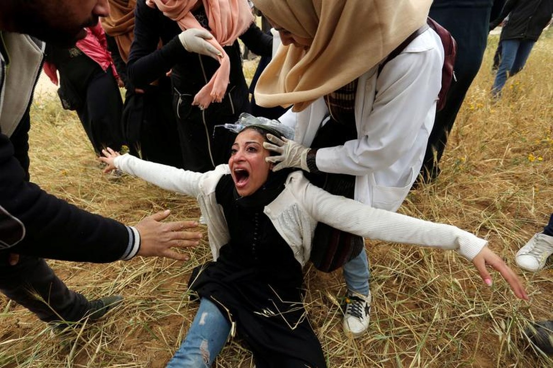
I need the width of the white latex glove @ [286, 153]. Give it in m.
0.11 m
Give me the width of the white sneaker @ [356, 314], please. Give it in m.
0.09 m
What's the span of the striped cuff @ [132, 244] along its longest direction? Give it in m.
0.09 m
